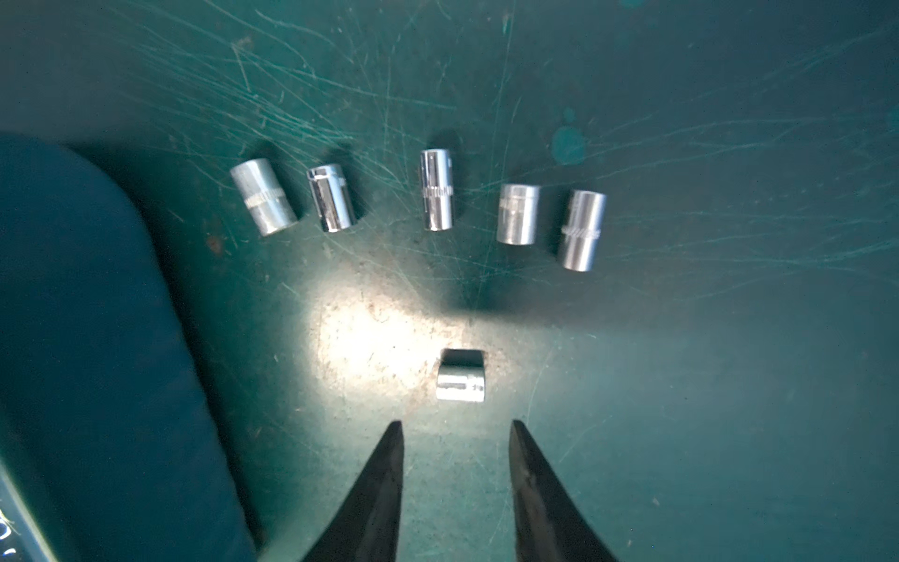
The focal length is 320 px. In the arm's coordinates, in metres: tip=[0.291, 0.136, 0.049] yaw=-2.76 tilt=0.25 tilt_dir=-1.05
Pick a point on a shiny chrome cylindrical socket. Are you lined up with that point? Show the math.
Shiny chrome cylindrical socket: at (585, 203)
Where the gripper would land: (451, 393)
Error right in the image ≈ 0.044 m
Error up in the image ≈ 0.069 m
Image right, in the arm's axes = (cos(yaw), sin(yaw)) = (cos(-2.76), sin(-2.76)) = (-0.928, -0.372)
Image up, in the arm's axes = (-sin(yaw), cos(yaw)) = (0.372, -0.928)
Move = error right × image right + error up × image up = 0.044 × (-0.928, -0.372) + 0.069 × (0.372, -0.928) = (-0.015, -0.080) m
Goal = tip + move = (0.291, 0.136) + (-0.015, -0.080) = (0.276, 0.056) m
Length of the move = √((-0.015)² + (-0.080)²) = 0.081 m
Lined up (within 0.02 m)? 0.081 ≥ 0.02, so no
